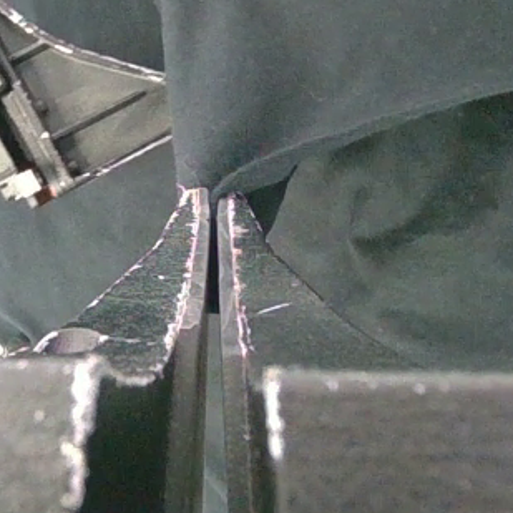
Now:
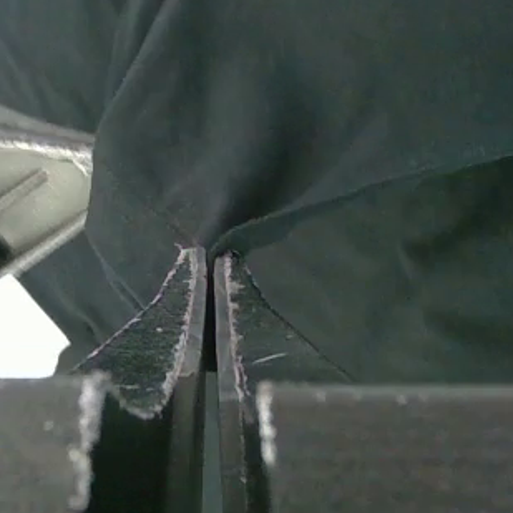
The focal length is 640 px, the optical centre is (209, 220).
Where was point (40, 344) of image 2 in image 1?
out of view
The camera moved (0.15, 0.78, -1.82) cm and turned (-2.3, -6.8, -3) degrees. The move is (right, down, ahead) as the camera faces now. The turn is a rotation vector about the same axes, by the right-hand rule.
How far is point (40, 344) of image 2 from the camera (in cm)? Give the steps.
Match in image 1: out of view, so can't triangulate
Depth ≈ 49.4 cm
